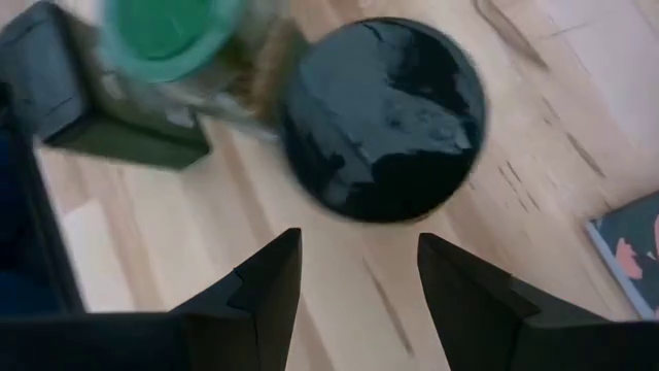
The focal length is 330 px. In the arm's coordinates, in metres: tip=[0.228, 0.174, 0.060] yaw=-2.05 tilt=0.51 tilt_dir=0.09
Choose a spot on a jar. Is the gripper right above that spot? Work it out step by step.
Jar: at (216, 49)
Going straight down, the gripper lands at: (389, 231)
Offset right in the picture ≈ -0.030 m
Offset up in the picture ≈ 0.052 m
Picture right, in the arm's axes = (cos(yaw), sin(yaw)) = (cos(-2.05), sin(-2.05)) = (-0.461, -0.887)
Picture up, in the arm's axes = (-sin(yaw), cos(yaw)) = (0.887, -0.461)
Move = offset right × picture right + offset up × picture up = -0.030 × (-0.461, -0.887) + 0.052 × (0.887, -0.461) = (0.060, 0.003) m
Target = tip + move = (0.228, 0.174) + (0.060, 0.003) = (0.288, 0.177) m
Length of the move = √(0.060² + 0.003²) = 0.060 m
Lined up (within 0.02 m)? 0.060 ≥ 0.02, so no
